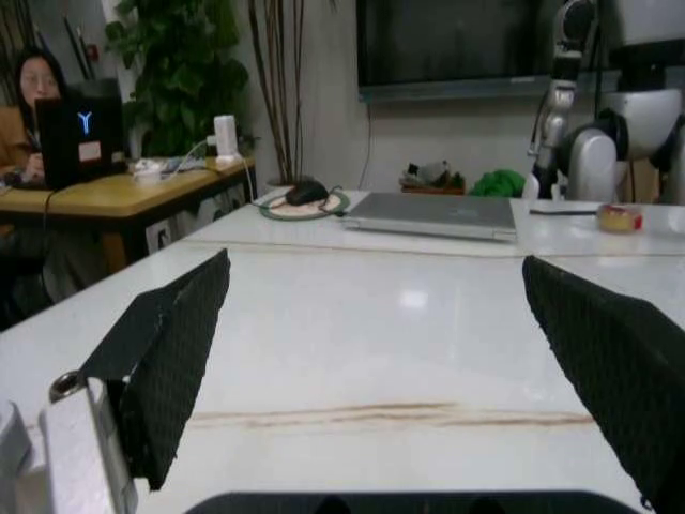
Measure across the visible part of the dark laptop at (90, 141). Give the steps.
Actual span: about 33.2 cm
Edge pixels: (41, 145), (123, 139)
Span in pixels = sqrt((123 - 41)^2 + (145 - 139)^2) = 82 px
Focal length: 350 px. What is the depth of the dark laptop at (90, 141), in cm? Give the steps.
Depth = focal length * actual span / span in pixels = 350 * 33.2 / 82 = 141.7 cm
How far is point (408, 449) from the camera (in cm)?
26.7
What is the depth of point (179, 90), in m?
2.399
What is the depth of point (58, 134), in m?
1.335
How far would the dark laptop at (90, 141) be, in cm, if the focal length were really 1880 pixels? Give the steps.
Depth = focal length * actual span / span in pixels = 1880 * 33.2 / 82 = 761.2 cm
